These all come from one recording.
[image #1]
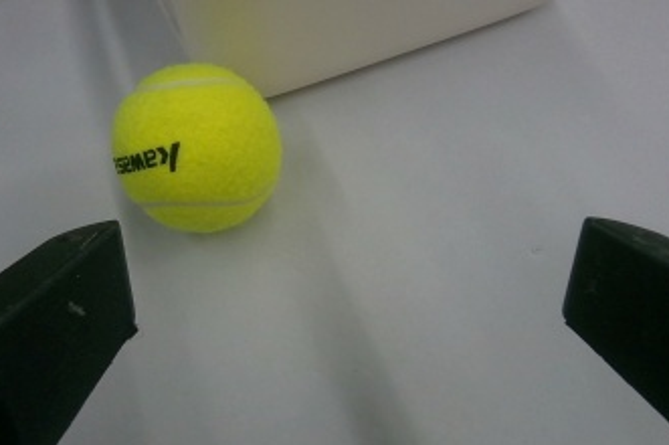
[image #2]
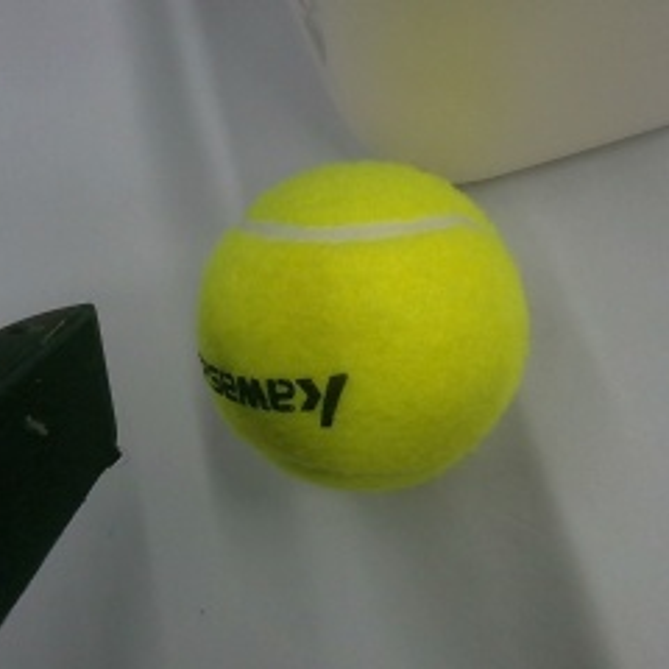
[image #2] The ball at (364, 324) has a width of 6.2 centimetres.
